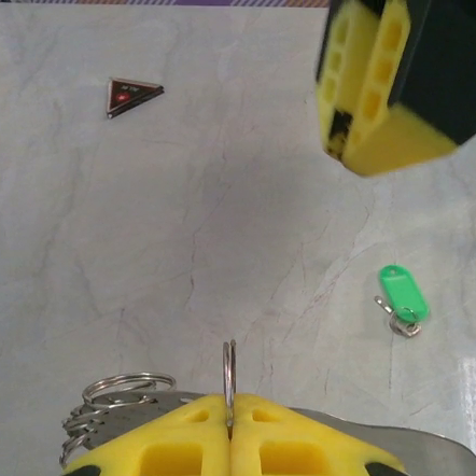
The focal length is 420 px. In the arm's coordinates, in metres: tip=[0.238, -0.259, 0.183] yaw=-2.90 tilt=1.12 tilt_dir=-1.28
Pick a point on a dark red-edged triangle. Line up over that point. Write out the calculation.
Dark red-edged triangle: at (127, 94)
Going straight down, the gripper lands: below the picture
Offset right in the picture ≈ -0.123 m
Offset up in the picture ≈ 0.395 m
Picture right, in the arm's axes = (cos(yaw), sin(yaw)) = (cos(-2.90), sin(-2.90)) = (-0.971, -0.239)
Picture up, in the arm's axes = (-sin(yaw), cos(yaw)) = (0.239, -0.971)
Move = offset right × picture right + offset up × picture up = -0.123 × (-0.971, -0.239) + 0.395 × (0.239, -0.971) = (0.214, -0.354) m
Target = tip + move = (0.238, -0.259) + (0.214, -0.354) = (0.452, -0.613) m
Distance to move = √(0.214² + (-0.354)²) = 0.414 m
Lined up before the move (within 0.02 m)? 0.414 ≥ 0.02, so no
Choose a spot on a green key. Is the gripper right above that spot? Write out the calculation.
Green key: at (404, 296)
Going straight down, the gripper lands: below the picture
Offset right in the picture ≈ 0.105 m
Offset up in the picture ≈ 0.129 m
Picture right, in the arm's axes = (cos(yaw), sin(yaw)) = (cos(-2.90), sin(-2.90)) = (-0.971, -0.239)
Picture up, in the arm's axes = (-sin(yaw), cos(yaw)) = (0.239, -0.971)
Move = offset right × picture right + offset up × picture up = 0.105 × (-0.971, -0.239) + 0.129 × (0.239, -0.971) = (-0.071, -0.150) m
Target = tip + move = (0.238, -0.259) + (-0.071, -0.150) = (0.167, -0.409) m
Distance to move = √((-0.071)² + (-0.150)²) = 0.166 m
Lined up (within 0.02 m)? 0.166 ≥ 0.02, so no
